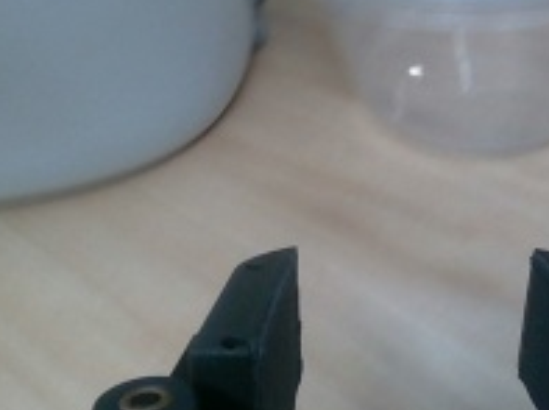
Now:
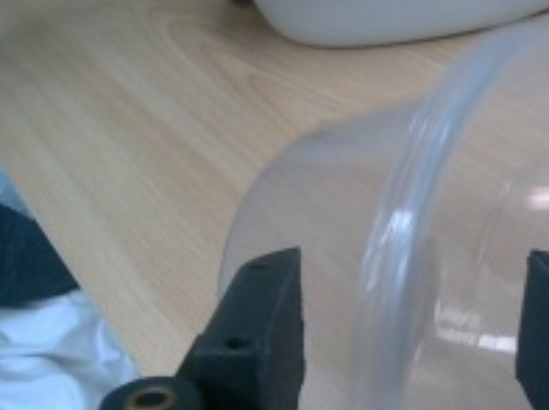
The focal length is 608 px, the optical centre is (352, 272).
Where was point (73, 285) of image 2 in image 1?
out of view
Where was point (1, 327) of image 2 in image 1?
out of view
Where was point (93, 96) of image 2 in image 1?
out of view
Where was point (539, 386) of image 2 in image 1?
on the gripper
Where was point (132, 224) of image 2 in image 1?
out of view
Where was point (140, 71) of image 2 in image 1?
out of view
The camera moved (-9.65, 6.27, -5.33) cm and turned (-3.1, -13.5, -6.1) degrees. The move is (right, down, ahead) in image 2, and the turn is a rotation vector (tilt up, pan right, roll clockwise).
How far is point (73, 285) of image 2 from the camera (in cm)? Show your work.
Same point in image 1: out of view, so can't triangulate
Depth ≈ 32.0 cm
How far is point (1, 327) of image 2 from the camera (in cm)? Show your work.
Same point in image 1: out of view, so can't triangulate
Depth ≈ 32.5 cm
